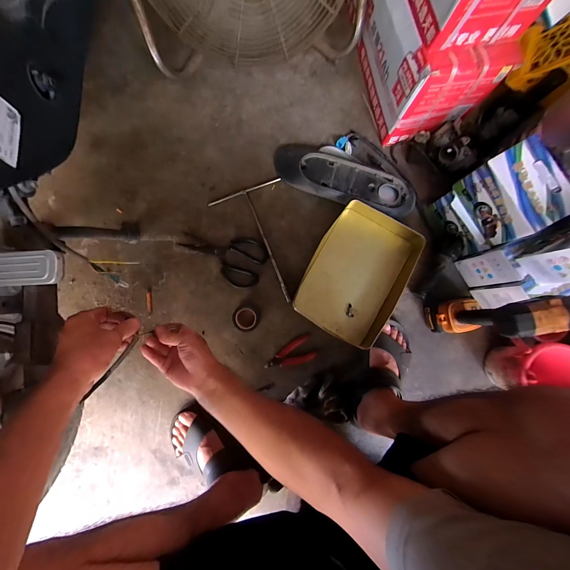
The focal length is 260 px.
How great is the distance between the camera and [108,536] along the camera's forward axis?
287mm

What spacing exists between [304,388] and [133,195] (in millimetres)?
644

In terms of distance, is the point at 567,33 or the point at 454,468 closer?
the point at 454,468

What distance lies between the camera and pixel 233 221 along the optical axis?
0.656 m

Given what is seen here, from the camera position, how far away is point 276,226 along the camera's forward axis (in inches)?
26.14

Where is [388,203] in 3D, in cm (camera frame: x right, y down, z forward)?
(26.6, -21.0, 66.0)

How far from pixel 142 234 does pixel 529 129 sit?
90.2cm

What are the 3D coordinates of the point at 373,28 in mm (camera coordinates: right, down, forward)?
(218, -631, 632)

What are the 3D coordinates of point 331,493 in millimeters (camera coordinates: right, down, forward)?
(57, 252, 311)

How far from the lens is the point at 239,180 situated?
663mm

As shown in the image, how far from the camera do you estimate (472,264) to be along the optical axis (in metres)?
0.643

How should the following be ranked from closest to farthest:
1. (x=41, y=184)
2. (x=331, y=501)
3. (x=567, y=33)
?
(x=331, y=501), (x=567, y=33), (x=41, y=184)

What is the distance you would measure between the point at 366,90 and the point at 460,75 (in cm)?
27.2

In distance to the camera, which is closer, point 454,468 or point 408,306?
point 454,468

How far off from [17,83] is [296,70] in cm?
63.4

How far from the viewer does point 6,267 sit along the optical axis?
0.296 meters

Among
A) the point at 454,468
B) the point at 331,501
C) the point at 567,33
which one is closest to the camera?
the point at 454,468

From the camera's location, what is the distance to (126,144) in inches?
26.19

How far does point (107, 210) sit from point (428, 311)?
84.9cm

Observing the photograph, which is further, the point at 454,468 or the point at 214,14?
the point at 214,14

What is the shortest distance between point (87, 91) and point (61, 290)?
52.6 centimetres

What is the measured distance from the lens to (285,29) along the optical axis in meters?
0.568

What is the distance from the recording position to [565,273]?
49.3 centimetres
